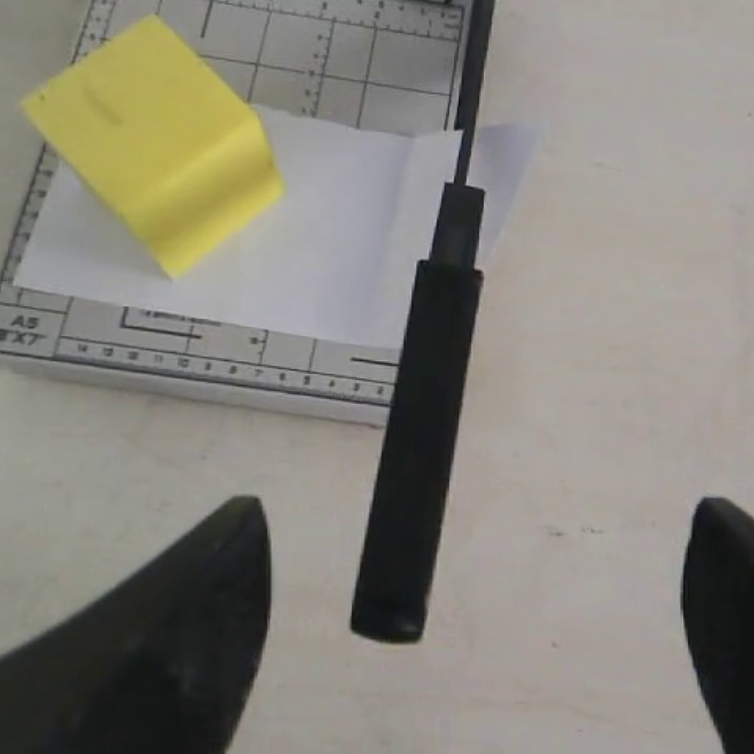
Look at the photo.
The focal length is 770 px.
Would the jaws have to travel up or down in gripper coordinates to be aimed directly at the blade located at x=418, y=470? down
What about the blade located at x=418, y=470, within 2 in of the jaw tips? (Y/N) N
